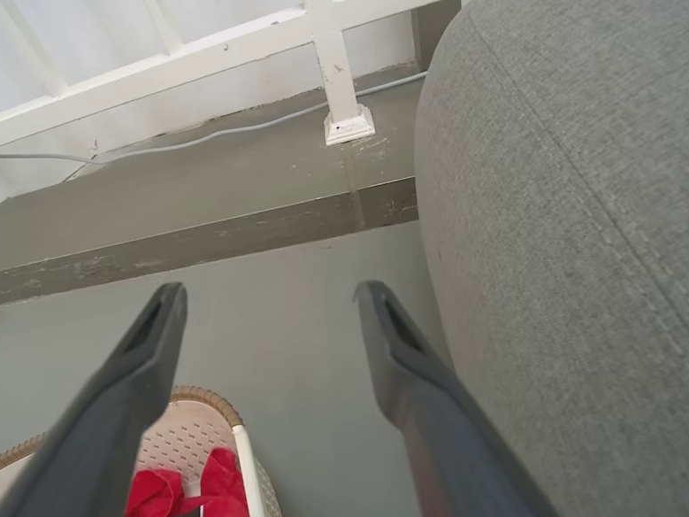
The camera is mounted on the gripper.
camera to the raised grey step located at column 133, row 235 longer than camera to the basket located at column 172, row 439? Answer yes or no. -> yes
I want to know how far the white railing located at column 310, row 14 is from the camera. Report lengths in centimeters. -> roughly 53.3 cm
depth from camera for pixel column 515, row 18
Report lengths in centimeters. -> roughly 23.5 cm
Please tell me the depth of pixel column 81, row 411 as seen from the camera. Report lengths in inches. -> roughly 2.6 in
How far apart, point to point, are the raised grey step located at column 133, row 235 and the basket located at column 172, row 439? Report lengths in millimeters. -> roughly 354 mm
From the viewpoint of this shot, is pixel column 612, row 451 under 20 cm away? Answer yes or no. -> yes
